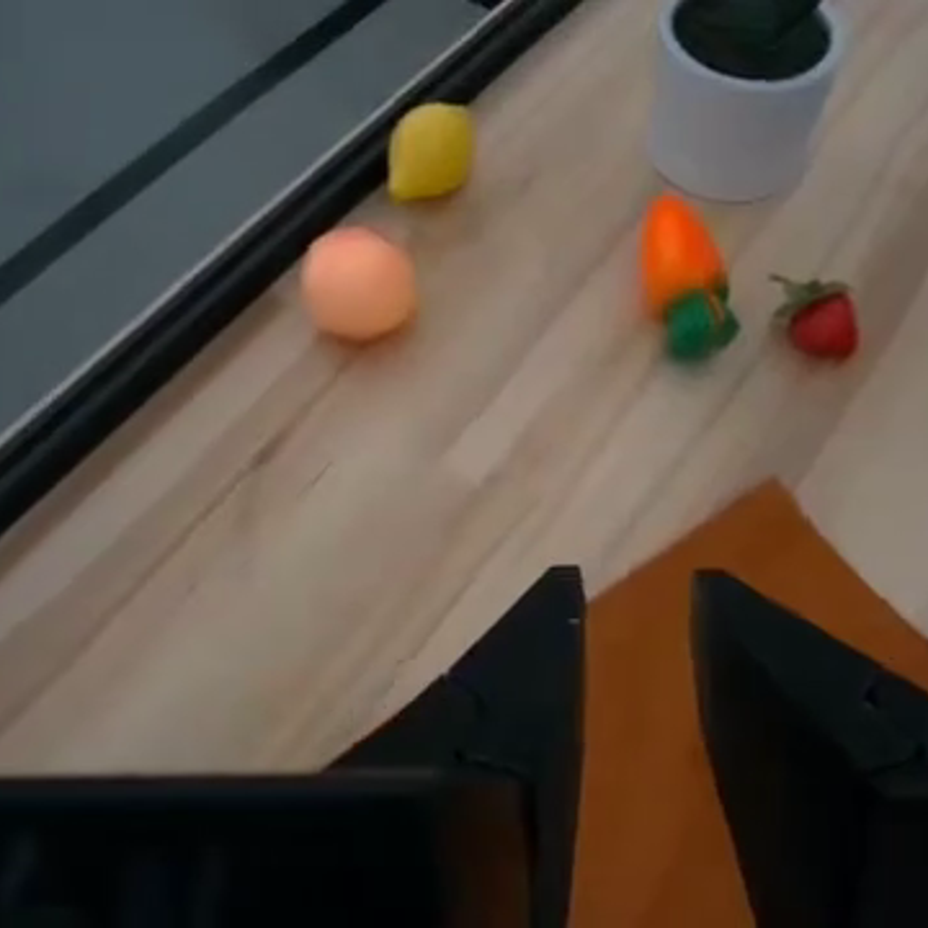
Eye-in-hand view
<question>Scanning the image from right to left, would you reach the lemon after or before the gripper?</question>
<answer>after</answer>
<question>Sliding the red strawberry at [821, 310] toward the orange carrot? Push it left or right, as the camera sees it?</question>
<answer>left</answer>
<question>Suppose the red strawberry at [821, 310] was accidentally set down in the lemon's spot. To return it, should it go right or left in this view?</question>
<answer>right</answer>
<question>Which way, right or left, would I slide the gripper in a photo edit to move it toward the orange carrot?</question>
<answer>right</answer>
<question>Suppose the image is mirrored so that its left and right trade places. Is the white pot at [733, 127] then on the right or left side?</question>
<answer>left</answer>
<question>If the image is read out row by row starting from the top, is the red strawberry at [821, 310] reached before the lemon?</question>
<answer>no</answer>
